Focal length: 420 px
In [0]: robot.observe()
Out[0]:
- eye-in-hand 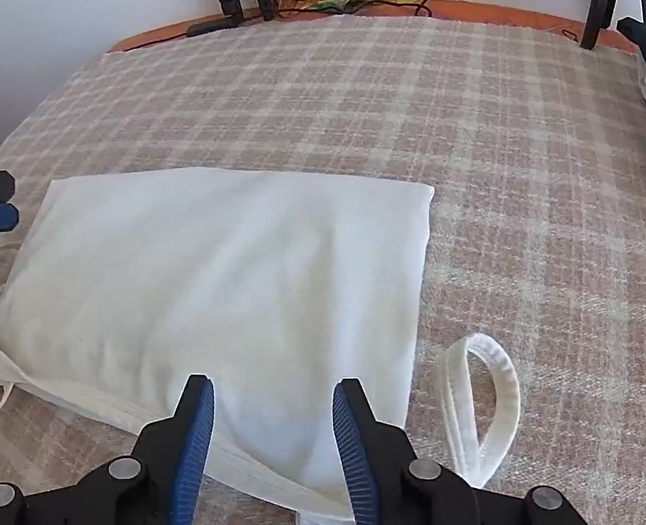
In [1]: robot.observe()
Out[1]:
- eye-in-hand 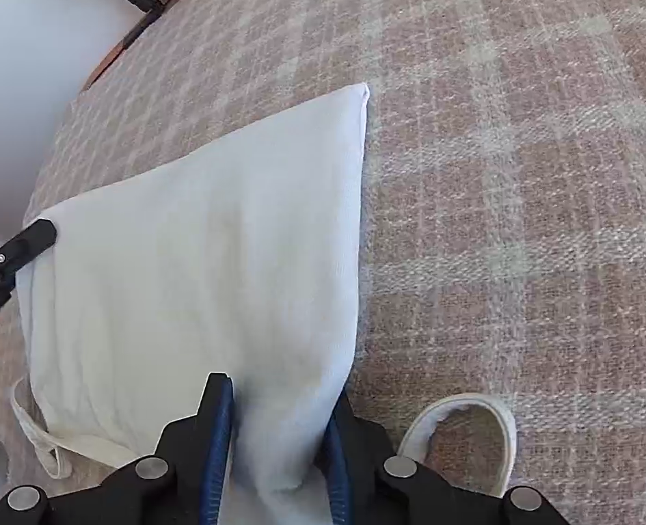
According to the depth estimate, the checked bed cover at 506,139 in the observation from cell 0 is 235 millimetres from the camera.
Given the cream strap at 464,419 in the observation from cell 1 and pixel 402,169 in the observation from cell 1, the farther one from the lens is pixel 402,169 in the observation from cell 1.
